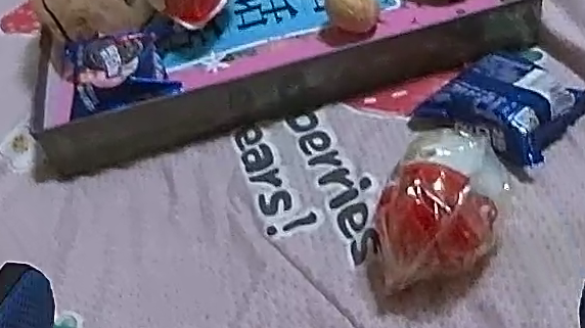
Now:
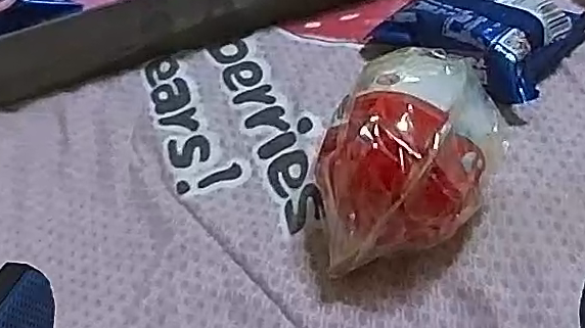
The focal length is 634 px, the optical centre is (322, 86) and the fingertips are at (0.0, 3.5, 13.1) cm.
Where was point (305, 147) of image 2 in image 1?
[366, 200]
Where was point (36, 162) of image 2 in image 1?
[149, 212]
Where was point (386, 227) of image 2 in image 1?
[424, 258]
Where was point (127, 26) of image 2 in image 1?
[218, 101]
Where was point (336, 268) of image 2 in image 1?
[390, 287]
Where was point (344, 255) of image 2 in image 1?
[395, 279]
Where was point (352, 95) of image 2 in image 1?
[401, 164]
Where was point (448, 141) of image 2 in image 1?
[469, 198]
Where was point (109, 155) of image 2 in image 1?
[210, 206]
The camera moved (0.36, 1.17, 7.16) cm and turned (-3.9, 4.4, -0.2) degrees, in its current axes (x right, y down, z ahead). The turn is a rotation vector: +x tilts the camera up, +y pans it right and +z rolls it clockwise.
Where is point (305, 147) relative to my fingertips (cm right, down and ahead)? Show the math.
Match in image 1: (366, 200)
Lens distortion: small
Corrected for the turn = (366, 200) rotated by (3.9, -4.4, 0.2) degrees = (317, 156)
Parallax in x = 317 − 305 = 12 px
Pixels from centre = 317 − 322 = -5 px
Depth = (focal length × move right − pixels from centre × move ahead) / parallax = (634 × 0.36 − (-5) × 7.16) / 12 = (228.24 − (-35.8)) / 12 = 264.04 / 12 = 22.0 cm
Right of the camera = (x − centre x) × depth / focal length = (305 − 322) × 22.0 / 634 = -0.6 cm
Down from the camera = (y − centre y) × depth / focal length = (147 − 86) × 22.0 / 634 = 2.1 cm
From the fingertips = (right, down, depth) − fingertips = (-0.6, 2.1, 22.0) − (0.0, 3.5, 13.1) = (-0.6, -1.4, 8.9) cm
Is that point where the fingertips would close? no
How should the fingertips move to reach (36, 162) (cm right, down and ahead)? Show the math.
Match in image 1: (149, 212)
Lens distortion: too large to triangulate
Depth by eye ≈ 24.0 cm
Right of the camera ≈ -11.7 cm
Down from the camera ≈ 3.1 cm
From the fingertips = (right, down, depth) − fingertips = (-11.7, 3.1, 24.0) − (0.0, 3.5, 13.1) = (-11.7, -0.4, 10.9) cm
Is that point where the fingertips would close? no
